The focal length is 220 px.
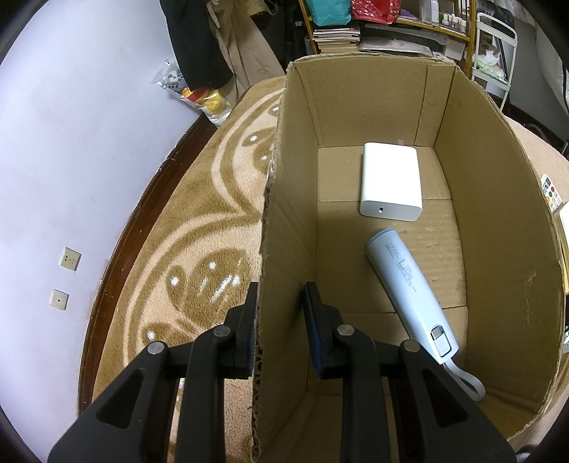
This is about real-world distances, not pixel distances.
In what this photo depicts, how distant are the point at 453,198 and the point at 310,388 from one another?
208 mm

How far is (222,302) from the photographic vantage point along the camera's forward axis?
203 mm

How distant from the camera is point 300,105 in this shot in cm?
14.2

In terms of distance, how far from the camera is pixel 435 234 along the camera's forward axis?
156 millimetres

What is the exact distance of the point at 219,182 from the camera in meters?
0.27

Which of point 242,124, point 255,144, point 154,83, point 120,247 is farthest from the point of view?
point 120,247

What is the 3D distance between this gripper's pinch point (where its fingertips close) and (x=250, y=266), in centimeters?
8.5

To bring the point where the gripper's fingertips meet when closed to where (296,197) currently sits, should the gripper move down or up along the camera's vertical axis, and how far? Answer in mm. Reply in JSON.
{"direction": "up", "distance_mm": 54}

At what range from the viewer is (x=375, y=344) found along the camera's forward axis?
0.07 m

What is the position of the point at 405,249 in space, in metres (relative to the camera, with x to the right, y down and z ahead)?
(0.088, 0.012, 0.139)

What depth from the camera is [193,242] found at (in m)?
0.24

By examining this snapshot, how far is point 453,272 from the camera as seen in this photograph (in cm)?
14.0

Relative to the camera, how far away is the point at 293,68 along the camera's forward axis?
0.13 m

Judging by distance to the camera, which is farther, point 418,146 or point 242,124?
point 242,124

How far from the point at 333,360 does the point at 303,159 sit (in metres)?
0.12

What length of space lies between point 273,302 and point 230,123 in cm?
34.1

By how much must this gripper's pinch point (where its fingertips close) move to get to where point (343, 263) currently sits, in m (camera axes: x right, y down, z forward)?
(0.050, -0.010, 0.041)

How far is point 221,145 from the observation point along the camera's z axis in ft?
1.02

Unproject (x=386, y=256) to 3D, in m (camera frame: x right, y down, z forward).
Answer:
(0.073, 0.017, 0.141)

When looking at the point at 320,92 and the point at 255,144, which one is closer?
the point at 320,92

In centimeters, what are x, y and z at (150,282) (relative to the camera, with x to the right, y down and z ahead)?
(-16.7, 6.4, 24.0)

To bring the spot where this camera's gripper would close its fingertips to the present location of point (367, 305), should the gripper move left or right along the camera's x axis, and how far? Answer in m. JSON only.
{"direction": "right", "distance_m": 0.066}

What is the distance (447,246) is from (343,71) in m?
0.17

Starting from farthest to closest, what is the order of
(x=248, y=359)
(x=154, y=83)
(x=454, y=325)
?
1. (x=154, y=83)
2. (x=454, y=325)
3. (x=248, y=359)

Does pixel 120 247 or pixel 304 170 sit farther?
pixel 120 247

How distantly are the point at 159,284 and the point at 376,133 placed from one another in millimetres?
297

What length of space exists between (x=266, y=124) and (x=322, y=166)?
0.468ft
